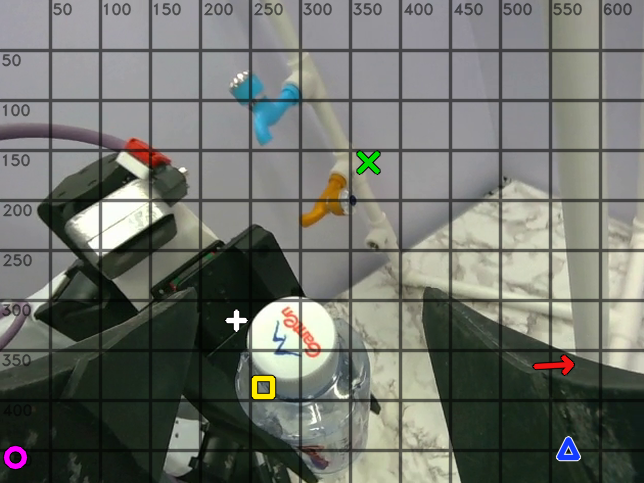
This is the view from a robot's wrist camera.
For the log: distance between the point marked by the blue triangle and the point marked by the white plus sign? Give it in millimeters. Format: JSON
{"result_mm": 204}
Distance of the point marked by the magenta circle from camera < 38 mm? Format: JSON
{"result": false}
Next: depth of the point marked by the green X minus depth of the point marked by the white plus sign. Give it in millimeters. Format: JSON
{"result_mm": 553}
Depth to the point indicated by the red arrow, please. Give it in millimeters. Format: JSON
{"result_mm": 75}
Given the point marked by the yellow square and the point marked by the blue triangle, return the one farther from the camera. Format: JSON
{"result": "point marked by the yellow square"}
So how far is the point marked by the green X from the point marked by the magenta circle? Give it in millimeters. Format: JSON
{"result_mm": 769}
